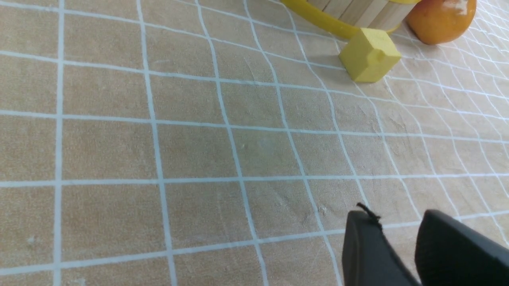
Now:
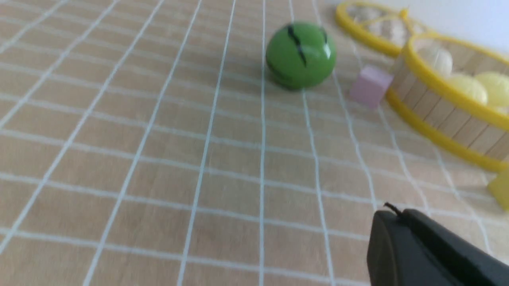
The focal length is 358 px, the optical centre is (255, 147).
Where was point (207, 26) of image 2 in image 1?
out of view
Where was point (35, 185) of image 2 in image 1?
out of view
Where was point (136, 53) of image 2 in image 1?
out of view
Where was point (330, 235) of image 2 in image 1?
[160, 124]
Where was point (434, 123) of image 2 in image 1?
out of view
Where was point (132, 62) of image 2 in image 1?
out of view
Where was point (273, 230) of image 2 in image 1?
[76, 127]
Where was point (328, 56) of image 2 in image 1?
out of view
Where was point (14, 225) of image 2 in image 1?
out of view
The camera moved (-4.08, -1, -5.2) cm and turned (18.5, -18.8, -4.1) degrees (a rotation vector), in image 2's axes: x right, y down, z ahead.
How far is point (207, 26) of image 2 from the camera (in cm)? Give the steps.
Same point in image 1: out of view, so can't triangulate
Depth by eye ≈ 45.3 cm
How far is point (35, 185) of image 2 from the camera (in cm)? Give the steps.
Same point in image 1: out of view, so can't triangulate
Depth by eye ≈ 22.4 cm
